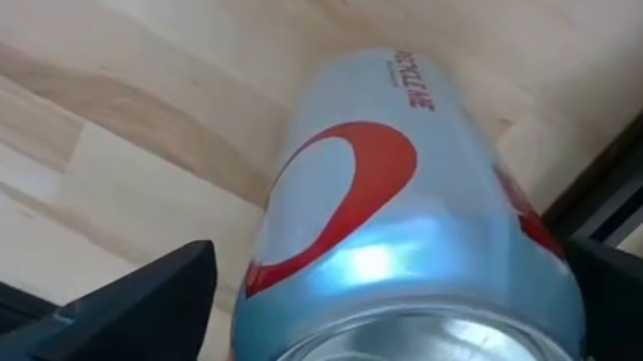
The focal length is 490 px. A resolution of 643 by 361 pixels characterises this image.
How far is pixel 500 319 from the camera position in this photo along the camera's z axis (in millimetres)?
68

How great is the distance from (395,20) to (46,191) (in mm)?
152

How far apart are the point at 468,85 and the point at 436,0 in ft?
0.104

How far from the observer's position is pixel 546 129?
0.178 metres

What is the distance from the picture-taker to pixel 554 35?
162 millimetres

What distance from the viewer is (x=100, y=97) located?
18.3cm

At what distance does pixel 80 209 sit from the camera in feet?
0.678

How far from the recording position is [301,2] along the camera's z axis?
0.163m

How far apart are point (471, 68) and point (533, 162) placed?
0.151 feet

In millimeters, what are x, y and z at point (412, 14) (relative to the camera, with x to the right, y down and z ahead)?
(30, -55, 162)

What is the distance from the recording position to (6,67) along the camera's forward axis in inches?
7.06

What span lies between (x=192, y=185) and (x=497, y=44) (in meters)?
0.125

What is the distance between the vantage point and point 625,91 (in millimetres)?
169

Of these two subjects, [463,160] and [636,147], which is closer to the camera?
[463,160]

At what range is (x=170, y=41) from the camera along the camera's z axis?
0.563 ft

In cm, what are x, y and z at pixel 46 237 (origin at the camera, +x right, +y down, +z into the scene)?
(-11.6, 2.4, 21.5)

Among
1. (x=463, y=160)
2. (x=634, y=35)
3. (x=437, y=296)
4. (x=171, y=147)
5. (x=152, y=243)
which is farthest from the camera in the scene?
(x=152, y=243)

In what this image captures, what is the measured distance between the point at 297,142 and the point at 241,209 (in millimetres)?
90

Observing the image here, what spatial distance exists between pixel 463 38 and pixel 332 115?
75mm

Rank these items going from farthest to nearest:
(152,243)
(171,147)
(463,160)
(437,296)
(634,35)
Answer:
(152,243), (171,147), (634,35), (463,160), (437,296)

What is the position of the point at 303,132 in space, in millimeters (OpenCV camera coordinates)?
(-4, -12, 122)

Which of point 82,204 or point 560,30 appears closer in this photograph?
point 560,30
